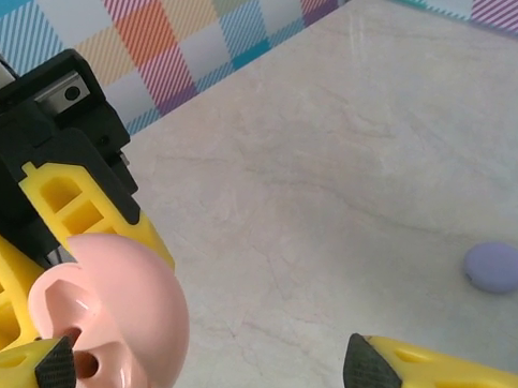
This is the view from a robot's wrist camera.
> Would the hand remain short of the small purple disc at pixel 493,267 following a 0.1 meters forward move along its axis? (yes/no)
yes
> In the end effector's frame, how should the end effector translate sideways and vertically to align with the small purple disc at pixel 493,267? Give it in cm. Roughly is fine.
It's 27 centimeters to the right and 15 centimeters down in the gripper's frame.
